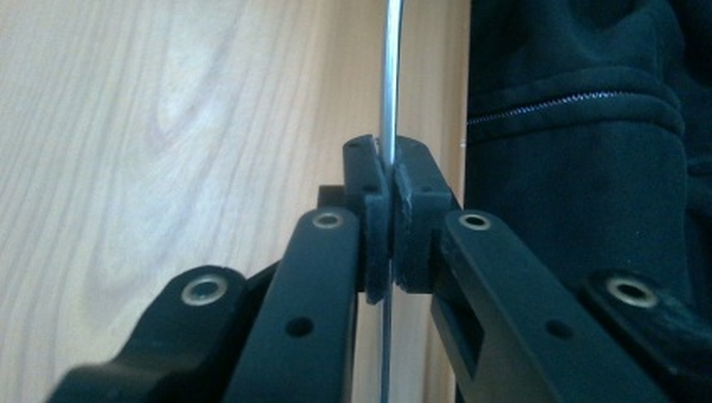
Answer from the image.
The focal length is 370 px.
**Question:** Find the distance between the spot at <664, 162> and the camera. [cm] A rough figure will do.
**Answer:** 16 cm

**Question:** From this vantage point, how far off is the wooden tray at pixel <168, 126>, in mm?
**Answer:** 169 mm

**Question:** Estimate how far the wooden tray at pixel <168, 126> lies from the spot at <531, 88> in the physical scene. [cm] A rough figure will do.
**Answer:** 18 cm

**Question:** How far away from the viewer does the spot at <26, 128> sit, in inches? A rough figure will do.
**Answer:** 6 in

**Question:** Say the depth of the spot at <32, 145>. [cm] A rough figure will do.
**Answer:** 16 cm

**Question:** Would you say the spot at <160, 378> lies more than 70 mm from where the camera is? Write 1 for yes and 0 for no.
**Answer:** 0

